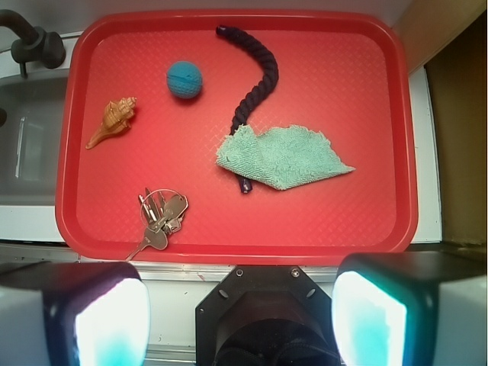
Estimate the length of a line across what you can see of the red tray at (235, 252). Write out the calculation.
Real size: about 41.9 cm
Edges: (62, 135), (412, 139)
Size in the image = sqrt((412 - 62)^2 + (139 - 135)^2) = 350 px
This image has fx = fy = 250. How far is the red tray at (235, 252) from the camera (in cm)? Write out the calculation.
Depth = focal length * real size / size in the image = 250 * 41.9 / 350 = 29.9 cm
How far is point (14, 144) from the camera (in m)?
0.32
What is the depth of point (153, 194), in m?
0.30
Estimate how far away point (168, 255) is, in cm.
28.1
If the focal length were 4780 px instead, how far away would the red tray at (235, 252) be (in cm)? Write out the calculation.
Depth = focal length * real size / size in the image = 4780 * 41.9 / 350 = 572.2 cm
